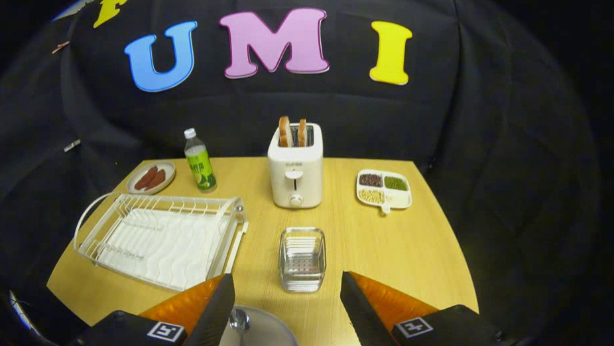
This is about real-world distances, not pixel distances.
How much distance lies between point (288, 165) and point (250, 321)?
0.353 metres

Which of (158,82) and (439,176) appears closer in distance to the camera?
(158,82)

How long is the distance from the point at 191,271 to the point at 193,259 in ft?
0.109

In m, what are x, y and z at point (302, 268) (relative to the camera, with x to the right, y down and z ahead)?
(-0.005, 0.198, 0.359)

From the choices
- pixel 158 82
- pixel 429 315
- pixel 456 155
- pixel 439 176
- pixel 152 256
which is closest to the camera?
pixel 429 315

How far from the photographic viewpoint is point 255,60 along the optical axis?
0.623 meters

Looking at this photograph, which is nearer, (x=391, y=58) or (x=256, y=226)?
(x=256, y=226)

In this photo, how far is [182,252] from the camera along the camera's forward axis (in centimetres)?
39.0

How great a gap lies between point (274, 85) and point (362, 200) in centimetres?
51.3

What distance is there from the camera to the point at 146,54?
524 millimetres

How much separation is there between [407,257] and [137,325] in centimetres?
46.0

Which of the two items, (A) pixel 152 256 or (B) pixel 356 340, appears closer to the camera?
(B) pixel 356 340

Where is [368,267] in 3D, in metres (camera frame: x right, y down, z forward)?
(0.125, 0.206, 0.374)

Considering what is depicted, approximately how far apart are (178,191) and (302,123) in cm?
44.5

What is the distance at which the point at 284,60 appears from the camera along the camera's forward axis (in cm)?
63.1

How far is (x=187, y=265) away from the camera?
359 mm

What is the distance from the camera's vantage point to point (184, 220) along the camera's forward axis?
0.475 metres

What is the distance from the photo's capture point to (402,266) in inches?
14.49

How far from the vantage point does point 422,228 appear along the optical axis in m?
0.456

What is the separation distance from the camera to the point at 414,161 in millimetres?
913

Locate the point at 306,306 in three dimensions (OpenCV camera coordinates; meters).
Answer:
(0.005, 0.257, 0.303)

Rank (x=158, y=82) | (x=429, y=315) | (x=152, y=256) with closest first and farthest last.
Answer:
1. (x=429, y=315)
2. (x=152, y=256)
3. (x=158, y=82)

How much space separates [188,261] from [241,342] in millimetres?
227
